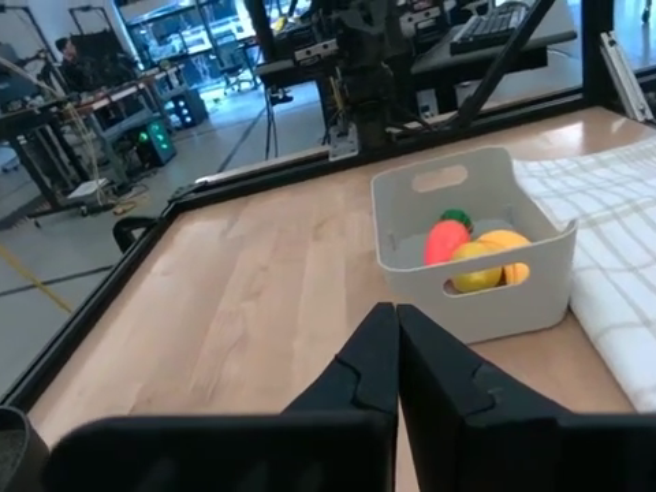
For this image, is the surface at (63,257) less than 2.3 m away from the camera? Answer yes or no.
No.

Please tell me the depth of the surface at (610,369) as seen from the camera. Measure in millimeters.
262

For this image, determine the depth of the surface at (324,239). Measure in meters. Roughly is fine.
0.54

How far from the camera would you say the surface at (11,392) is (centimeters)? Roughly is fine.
42

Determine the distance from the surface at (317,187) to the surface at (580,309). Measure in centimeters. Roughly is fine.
45

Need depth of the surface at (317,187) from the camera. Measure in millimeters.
689

